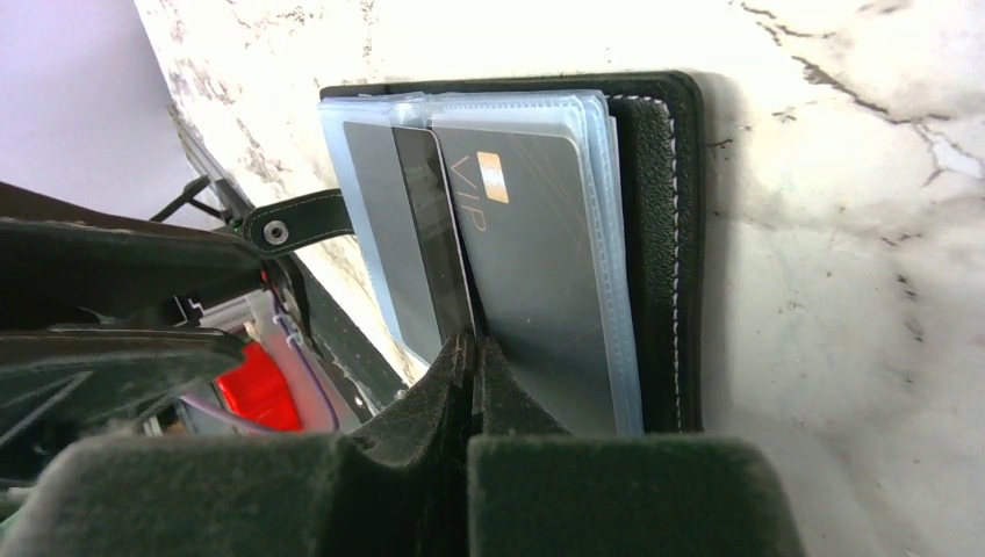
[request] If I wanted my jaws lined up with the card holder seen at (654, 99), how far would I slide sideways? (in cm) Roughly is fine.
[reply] 3 centimeters to the right
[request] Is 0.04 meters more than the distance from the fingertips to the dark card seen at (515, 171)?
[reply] no
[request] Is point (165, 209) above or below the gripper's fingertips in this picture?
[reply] above
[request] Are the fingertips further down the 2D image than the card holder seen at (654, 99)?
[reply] yes
